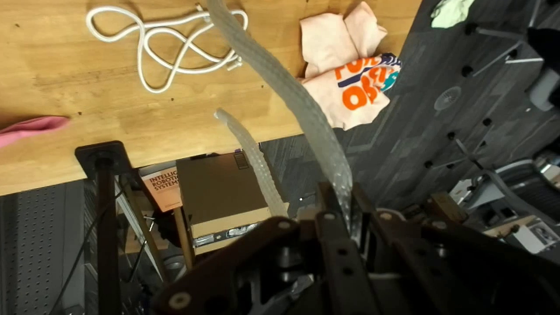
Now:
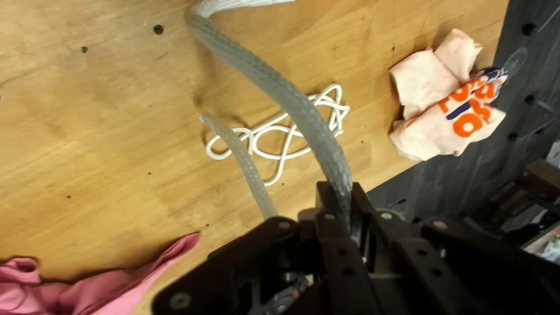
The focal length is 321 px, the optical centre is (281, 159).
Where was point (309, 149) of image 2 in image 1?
[204, 72]
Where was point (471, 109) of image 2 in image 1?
[360, 83]
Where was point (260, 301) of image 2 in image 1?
on the gripper
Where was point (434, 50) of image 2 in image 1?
[344, 18]
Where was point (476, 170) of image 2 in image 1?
[391, 184]
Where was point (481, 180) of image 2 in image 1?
[393, 195]
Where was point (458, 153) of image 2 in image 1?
[345, 127]
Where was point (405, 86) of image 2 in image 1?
[309, 41]
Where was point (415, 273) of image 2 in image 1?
on the gripper
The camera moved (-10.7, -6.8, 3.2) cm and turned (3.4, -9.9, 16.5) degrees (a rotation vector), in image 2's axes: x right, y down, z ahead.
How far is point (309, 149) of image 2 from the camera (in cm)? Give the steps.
Same point in image 1: (204, 72)
Lens distortion: small
Corrected for the turn = (204, 72) rotated by (-3.4, 9.9, -16.5) degrees = (243, 111)
Shift in x = 243 - 309 = -66 px
Pixels from centre = 243 - 281 = -38 px
Depth = (focal length * move right - pixels from centre * move ahead) / shift = (321 * (-10.7) - (-38) * 3.2) / (-66) = (-3434.7 - (-121.6)) / (-66) = -3313.1 / (-66) = 50.2 cm
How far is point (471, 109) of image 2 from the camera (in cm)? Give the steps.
Same point in image 1: (360, 83)
Lens distortion: small
Corrected for the turn = (360, 83) rotated by (-3.4, 9.9, -16.5) degrees = (396, 71)
Shift in x = 396 - 471 = -75 px
Pixels from centre = 396 - 281 = 115 px
Depth = (focal length * move right - pixels from centre * move ahead) / shift = (321 * (-10.7) - 115 * 3.2) / (-75) = (-3434.7 - 368) / (-75) = -3802.7 / (-75) = 50.7 cm
